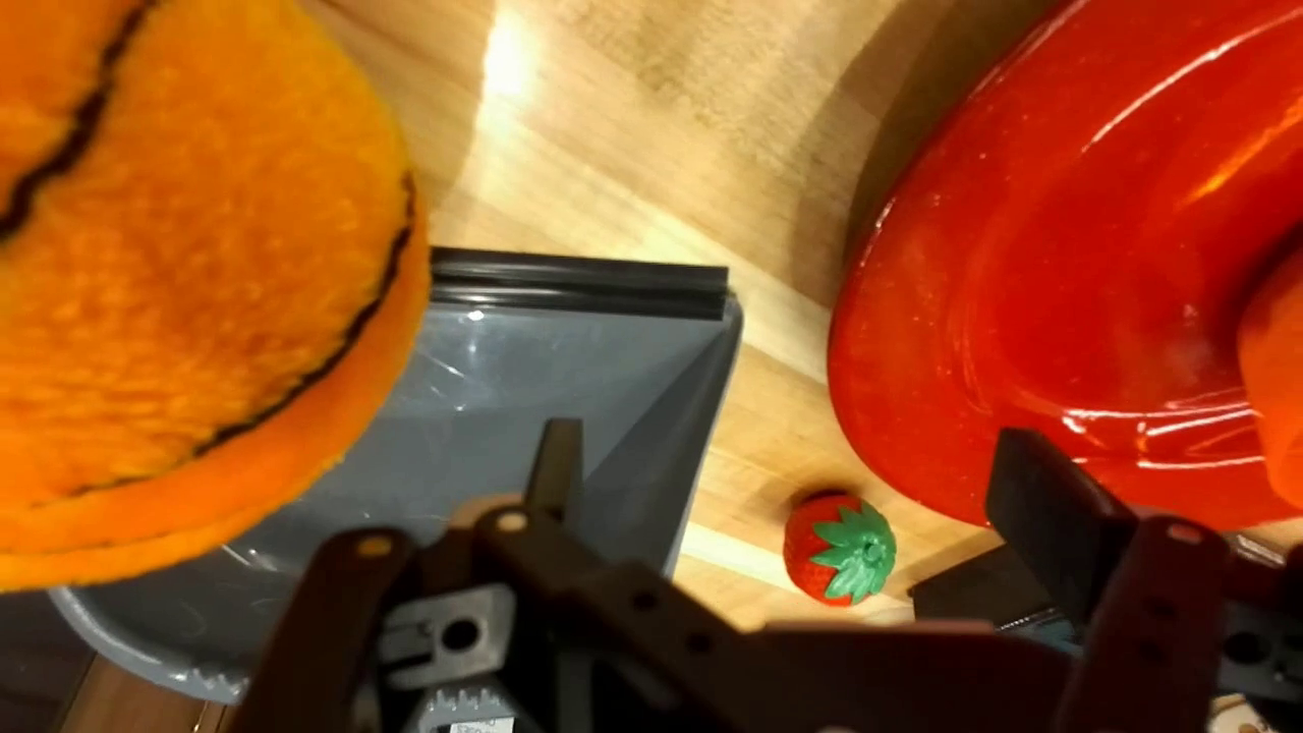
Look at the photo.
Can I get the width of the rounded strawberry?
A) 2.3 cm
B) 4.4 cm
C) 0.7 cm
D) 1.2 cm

B) 4.4 cm

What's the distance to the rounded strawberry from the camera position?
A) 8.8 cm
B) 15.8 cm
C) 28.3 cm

C) 28.3 cm

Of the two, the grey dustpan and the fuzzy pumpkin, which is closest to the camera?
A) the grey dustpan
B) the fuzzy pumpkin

B) the fuzzy pumpkin

